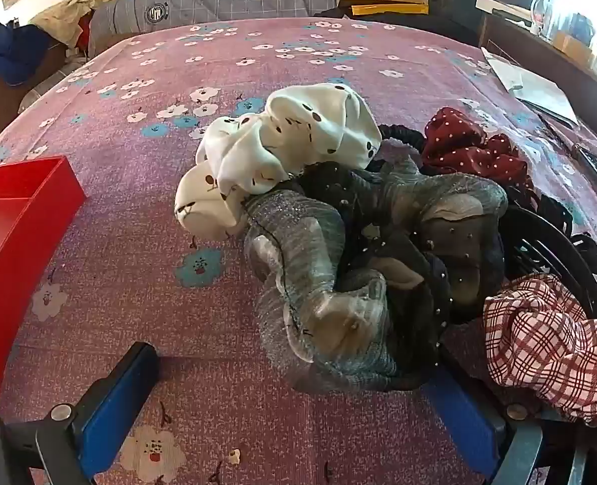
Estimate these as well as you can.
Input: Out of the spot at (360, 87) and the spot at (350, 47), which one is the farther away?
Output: The more distant is the spot at (350, 47).
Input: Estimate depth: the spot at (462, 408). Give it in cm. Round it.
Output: That's 7 cm.
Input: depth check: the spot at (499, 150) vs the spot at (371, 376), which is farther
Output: The spot at (499, 150) sits farther back.
